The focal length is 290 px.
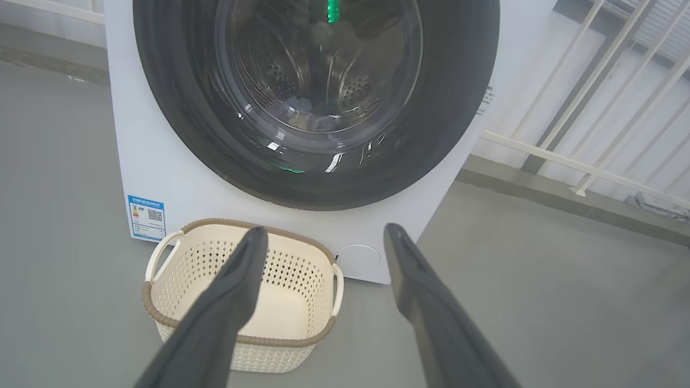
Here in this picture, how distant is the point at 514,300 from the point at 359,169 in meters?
0.64

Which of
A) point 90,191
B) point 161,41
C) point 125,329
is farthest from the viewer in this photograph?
point 90,191

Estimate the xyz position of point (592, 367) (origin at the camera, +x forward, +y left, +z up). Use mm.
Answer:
(697, -583, -408)

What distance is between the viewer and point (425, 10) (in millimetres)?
367

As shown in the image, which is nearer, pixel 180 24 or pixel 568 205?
pixel 180 24

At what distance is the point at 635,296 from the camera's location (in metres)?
1.02

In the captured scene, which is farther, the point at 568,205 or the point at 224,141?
the point at 568,205

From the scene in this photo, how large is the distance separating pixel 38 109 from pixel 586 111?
7.004 ft

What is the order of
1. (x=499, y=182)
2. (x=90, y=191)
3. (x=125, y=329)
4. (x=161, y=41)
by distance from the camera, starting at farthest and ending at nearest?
(x=499, y=182) → (x=90, y=191) → (x=125, y=329) → (x=161, y=41)

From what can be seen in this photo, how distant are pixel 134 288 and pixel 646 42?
6.429 feet

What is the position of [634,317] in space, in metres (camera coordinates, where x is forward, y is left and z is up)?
(0.917, -0.902, -0.386)

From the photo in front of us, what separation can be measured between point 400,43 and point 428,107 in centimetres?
9.8

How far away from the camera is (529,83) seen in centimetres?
127.2

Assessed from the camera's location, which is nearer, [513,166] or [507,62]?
[507,62]

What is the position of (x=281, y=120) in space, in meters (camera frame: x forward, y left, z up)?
(0.484, 0.106, 0.122)

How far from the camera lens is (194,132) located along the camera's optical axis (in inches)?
16.82

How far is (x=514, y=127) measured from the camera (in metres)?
1.38

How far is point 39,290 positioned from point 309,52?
59.3 cm

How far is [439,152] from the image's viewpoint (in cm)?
45.0

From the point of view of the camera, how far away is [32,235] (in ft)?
1.71

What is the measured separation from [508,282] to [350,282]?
501mm

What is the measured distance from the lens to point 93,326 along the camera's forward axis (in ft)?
1.46

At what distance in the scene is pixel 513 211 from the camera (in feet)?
4.30
